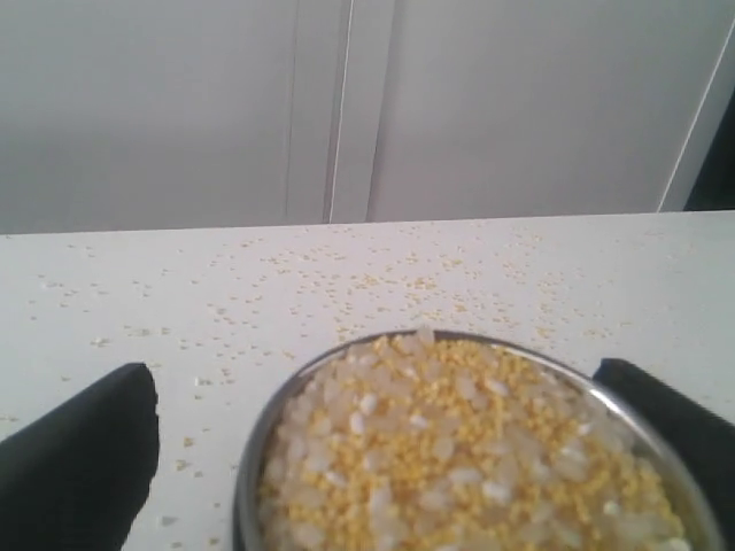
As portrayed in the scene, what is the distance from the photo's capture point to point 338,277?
269 mm

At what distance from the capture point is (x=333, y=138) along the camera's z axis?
748 millimetres

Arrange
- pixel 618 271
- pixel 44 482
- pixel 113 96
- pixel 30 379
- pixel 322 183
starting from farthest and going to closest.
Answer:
pixel 322 183 → pixel 113 96 → pixel 618 271 → pixel 30 379 → pixel 44 482

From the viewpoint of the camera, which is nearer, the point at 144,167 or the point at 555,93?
the point at 144,167

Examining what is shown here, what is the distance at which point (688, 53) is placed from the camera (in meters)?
0.867

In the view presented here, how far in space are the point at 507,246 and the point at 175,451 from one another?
0.696 ft

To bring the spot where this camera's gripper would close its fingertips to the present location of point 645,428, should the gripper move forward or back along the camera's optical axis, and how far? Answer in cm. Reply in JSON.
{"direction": "back", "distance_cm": 2.1}

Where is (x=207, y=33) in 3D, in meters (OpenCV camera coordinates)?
(-0.175, -0.240, 0.631)

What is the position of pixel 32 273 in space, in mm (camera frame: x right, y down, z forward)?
(-140, 10, 241)

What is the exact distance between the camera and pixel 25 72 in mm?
589

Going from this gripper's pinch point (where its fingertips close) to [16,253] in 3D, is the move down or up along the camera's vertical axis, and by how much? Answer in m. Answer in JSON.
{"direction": "up", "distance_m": 0.030}

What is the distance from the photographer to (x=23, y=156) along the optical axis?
630mm

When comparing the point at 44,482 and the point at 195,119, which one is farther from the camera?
the point at 195,119

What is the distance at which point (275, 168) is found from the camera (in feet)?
2.424

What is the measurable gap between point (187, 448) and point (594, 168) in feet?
2.896

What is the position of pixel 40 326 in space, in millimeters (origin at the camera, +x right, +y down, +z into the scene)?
(-120, 28, 212)

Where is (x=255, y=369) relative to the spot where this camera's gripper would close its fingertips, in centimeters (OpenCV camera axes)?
(-4.1, 1.1, 8.5)

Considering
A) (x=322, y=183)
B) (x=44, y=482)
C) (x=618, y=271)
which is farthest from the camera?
(x=322, y=183)

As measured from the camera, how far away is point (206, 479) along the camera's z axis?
0.163 m

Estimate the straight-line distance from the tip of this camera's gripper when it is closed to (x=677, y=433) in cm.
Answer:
5.6

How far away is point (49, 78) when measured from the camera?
0.599m

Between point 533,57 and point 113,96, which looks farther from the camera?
point 533,57

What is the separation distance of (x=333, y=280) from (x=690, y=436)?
19.0 centimetres

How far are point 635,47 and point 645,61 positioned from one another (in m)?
0.032

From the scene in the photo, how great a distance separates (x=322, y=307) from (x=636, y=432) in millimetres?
159

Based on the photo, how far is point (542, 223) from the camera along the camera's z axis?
355 millimetres

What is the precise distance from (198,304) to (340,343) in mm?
63
